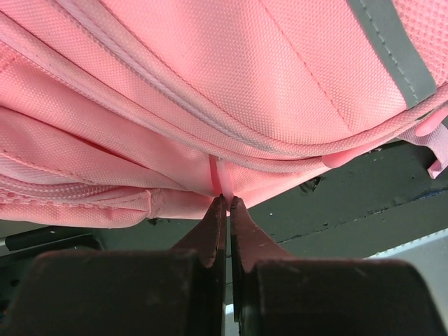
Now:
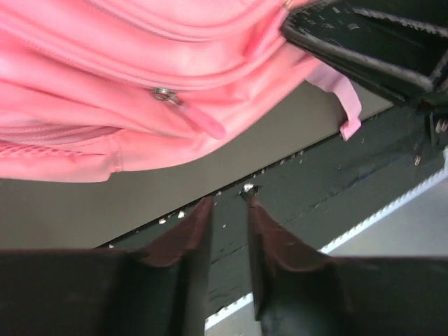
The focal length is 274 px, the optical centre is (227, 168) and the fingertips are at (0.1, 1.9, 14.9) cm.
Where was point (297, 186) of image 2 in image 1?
[361, 187]
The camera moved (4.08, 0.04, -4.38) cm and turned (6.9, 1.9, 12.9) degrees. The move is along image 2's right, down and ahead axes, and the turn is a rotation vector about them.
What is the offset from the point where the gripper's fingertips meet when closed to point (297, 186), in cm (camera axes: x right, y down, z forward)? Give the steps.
Match in image 1: (361, 187)
Lens distortion: small
With the camera's turn undone = (361, 187) rotated by (-6.9, -1.9, -12.9) degrees = (356, 190)
Disparity in x = 356 - 297 = 59 px
Pixels from centre = 356 - 227 = 129 px
Depth = (focal length · move right - pixels from centre · move ahead) / disparity = (274 · 4.08 - 129 · (-4.38)) / 59 = (1117.92 - (-565.02)) / 59 = 1682.94 / 59 = 28.5 cm
Right of the camera = (x - centre x) · depth / focal length = (297 - 227) · 28.5 / 274 = 7.3 cm
Down from the camera = (y - centre y) · depth / focal length = (186 - 168) · 28.5 / 274 = 1.9 cm
From the fingertips = (right, down, depth) - fingertips = (7.3, 1.9, 28.5) - (0.1, 1.9, 14.9) = (7.2, 0.0, 13.6) cm
Would the fingertips close on that exact spot? no
